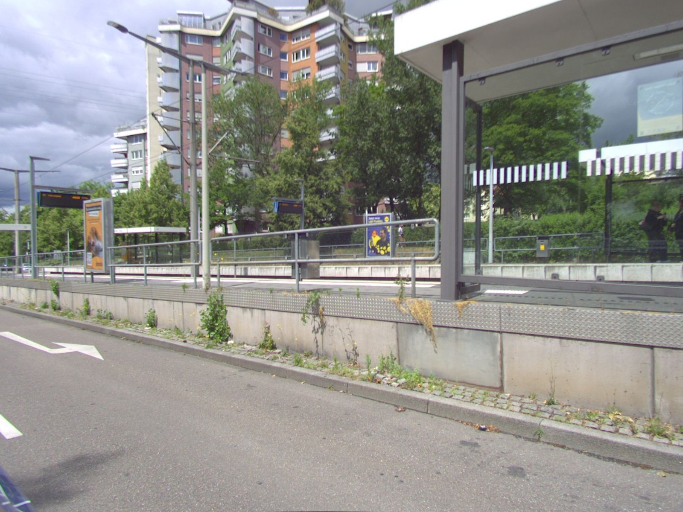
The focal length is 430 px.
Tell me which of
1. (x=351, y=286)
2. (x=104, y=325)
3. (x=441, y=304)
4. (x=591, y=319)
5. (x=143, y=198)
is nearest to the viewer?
(x=591, y=319)

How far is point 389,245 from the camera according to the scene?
18109mm

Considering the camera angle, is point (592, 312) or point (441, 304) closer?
point (592, 312)

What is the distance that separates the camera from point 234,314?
698cm

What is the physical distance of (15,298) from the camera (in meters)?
15.9

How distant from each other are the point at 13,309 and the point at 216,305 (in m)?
11.1

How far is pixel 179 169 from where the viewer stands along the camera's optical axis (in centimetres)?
6512

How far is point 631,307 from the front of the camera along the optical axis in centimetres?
377

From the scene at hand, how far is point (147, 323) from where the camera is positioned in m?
8.81

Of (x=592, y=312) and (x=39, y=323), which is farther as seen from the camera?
(x=39, y=323)

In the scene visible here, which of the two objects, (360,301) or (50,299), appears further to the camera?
(50,299)

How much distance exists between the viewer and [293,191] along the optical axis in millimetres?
31320

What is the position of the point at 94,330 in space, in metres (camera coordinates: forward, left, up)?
(9.25, 5.48, -1.62)

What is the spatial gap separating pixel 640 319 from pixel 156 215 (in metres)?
45.7

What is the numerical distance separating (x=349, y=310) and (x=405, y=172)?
27551 mm

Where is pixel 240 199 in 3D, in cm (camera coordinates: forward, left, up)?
(4569, 1088, 592)

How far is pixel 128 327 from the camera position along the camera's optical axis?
8.89 metres

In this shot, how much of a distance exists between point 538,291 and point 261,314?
3.85m

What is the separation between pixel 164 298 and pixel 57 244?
76.1 m

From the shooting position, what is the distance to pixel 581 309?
12.6 feet

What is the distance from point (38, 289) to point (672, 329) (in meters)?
16.5

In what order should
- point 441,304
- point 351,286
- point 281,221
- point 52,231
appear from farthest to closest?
point 52,231 > point 281,221 > point 351,286 > point 441,304

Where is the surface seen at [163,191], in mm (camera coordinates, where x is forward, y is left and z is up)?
(45514, 19345, 6770)
